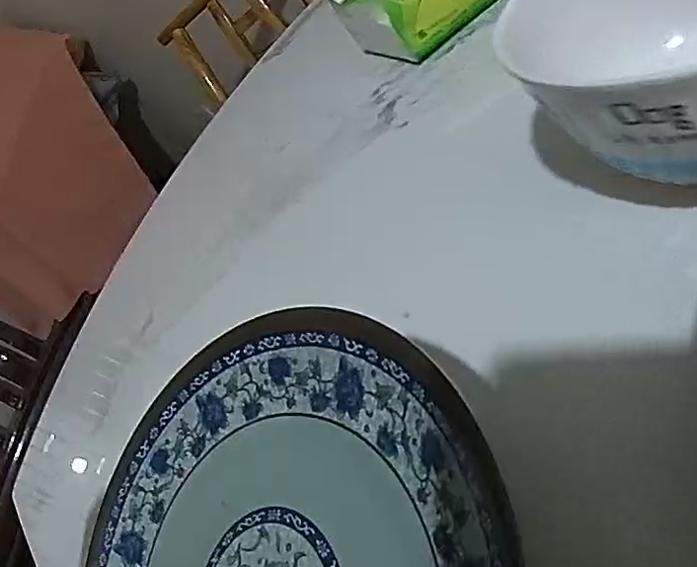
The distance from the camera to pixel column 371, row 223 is 0.264 meters.
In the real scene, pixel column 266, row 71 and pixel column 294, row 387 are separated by 0.506 meters, point to point.
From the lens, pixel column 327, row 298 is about 0.254 meters away.
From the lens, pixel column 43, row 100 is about 1.940 meters away.
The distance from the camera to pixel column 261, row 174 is 0.407 meters.
